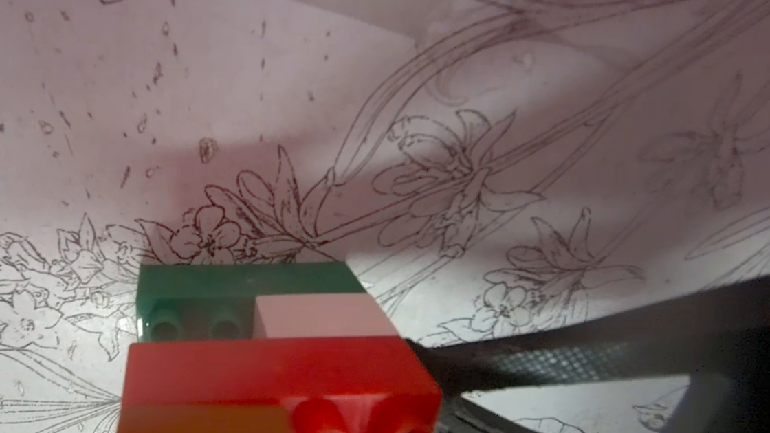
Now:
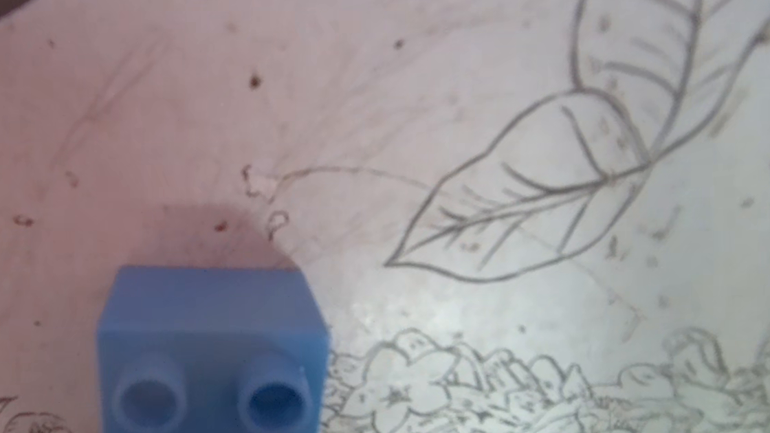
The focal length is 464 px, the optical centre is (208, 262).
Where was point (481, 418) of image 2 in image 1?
out of view
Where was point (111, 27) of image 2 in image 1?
out of view
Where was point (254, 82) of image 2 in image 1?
out of view
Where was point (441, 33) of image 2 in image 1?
out of view
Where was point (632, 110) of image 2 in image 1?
out of view
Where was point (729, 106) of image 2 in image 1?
out of view
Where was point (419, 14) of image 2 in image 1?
out of view
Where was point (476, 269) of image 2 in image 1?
out of view
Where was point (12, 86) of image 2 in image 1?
out of view
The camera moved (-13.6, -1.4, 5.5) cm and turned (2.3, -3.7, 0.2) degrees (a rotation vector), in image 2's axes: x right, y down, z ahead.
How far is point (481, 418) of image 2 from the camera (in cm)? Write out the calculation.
Match in image 1: out of view, so can't triangulate
Depth by eye: about 9.0 cm
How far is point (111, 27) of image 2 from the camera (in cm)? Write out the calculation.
Match in image 1: out of view, so can't triangulate
Depth by eye: about 6.6 cm
